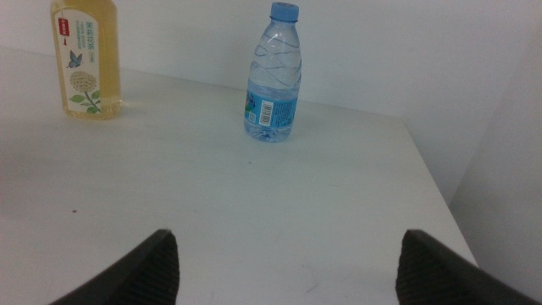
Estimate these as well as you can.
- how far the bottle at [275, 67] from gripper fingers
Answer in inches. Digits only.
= 13.9
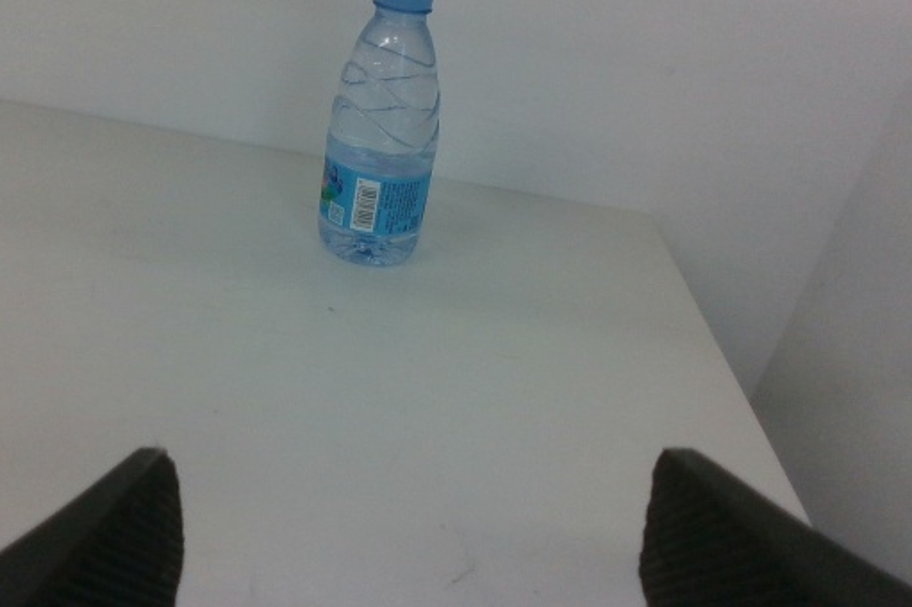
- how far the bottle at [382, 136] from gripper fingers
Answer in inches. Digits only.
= 13.9
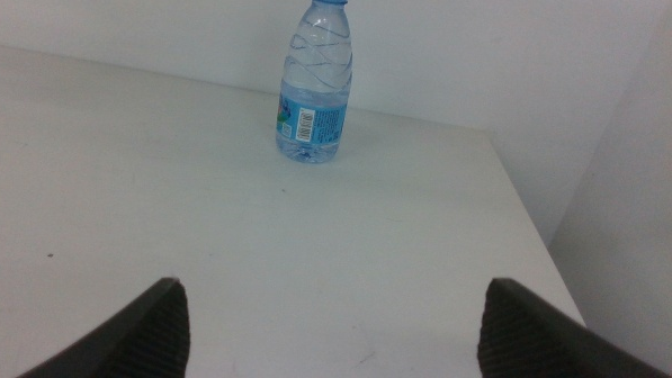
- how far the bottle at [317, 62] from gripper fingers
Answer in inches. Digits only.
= 13.9
